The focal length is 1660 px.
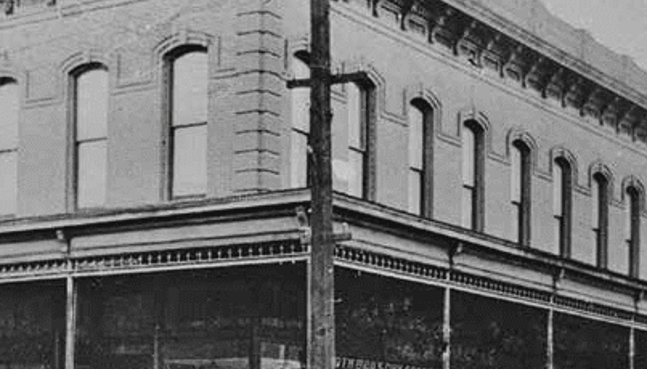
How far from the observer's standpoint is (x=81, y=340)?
24510 millimetres

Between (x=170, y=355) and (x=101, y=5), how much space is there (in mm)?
5740

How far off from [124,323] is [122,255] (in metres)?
2.50

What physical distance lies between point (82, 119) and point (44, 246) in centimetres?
389

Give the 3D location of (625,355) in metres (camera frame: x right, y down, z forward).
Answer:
(5.78, 3.28, 31.96)

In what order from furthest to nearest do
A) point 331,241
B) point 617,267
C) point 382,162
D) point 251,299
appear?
point 617,267 > point 382,162 > point 251,299 > point 331,241

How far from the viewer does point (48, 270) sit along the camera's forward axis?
22.3 meters

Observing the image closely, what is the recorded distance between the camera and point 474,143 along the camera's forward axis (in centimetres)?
3046

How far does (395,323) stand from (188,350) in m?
3.62

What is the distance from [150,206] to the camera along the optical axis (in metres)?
21.8

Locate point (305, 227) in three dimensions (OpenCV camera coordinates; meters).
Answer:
(-0.22, 0.53, 20.60)

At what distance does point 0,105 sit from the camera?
27195mm

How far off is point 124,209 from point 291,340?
3.11 meters

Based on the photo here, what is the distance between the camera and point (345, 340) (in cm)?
2405

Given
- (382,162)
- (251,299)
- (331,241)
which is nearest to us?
(331,241)

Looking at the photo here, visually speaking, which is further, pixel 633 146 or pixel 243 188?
pixel 633 146

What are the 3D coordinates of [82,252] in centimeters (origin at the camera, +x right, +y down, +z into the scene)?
(-321, 91, 2202)

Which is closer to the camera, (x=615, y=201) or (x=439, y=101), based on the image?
(x=439, y=101)

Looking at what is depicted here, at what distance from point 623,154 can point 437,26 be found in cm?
945

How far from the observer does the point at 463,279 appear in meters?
23.3

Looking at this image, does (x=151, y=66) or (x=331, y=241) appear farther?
(x=151, y=66)

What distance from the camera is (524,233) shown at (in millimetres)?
31913

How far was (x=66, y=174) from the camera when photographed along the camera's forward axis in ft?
84.6
